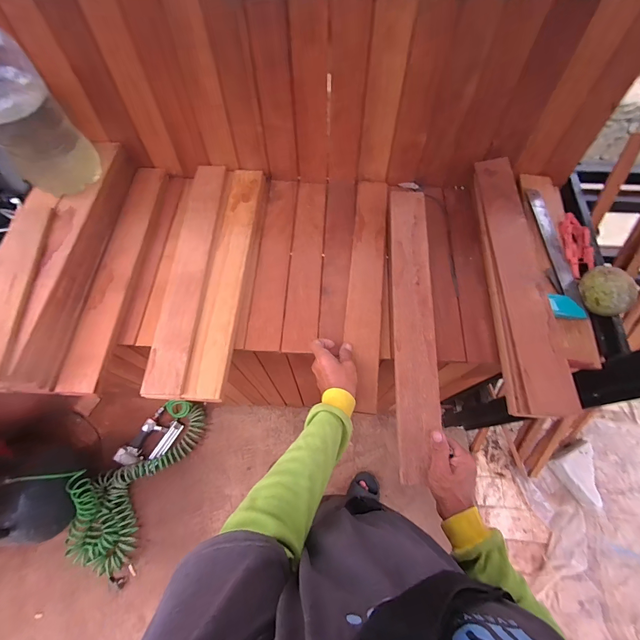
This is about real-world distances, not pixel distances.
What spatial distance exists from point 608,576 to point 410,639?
1484mm

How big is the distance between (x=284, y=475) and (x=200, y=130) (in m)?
0.673

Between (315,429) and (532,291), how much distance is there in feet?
1.373

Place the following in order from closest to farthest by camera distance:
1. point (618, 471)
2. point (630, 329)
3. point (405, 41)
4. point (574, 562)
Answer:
point (405, 41) < point (630, 329) < point (574, 562) < point (618, 471)

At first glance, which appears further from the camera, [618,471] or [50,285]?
[618,471]

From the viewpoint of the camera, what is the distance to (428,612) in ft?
0.663

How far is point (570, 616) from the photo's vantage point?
1.043 m

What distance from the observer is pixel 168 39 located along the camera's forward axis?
21.05 inches

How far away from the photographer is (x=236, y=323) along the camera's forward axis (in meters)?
0.592

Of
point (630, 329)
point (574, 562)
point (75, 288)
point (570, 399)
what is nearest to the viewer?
point (570, 399)

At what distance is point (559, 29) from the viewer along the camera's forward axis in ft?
1.668

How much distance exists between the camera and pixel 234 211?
682 mm

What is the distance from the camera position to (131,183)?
71.1cm

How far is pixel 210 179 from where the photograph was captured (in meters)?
0.718

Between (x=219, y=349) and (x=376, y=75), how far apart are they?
1.828 feet

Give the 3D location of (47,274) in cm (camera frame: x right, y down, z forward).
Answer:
(-46.9, -7.7, 55.4)

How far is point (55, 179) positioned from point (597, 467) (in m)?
1.862

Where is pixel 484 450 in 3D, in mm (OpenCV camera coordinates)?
(650, 514, 1271)

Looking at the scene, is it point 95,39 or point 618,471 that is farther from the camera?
point 618,471

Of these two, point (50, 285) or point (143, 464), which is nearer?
point (50, 285)

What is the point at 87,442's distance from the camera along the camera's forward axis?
4.203ft

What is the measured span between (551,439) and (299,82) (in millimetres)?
1396

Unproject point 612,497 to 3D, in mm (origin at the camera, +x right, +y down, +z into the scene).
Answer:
(1069, 651, 1179)
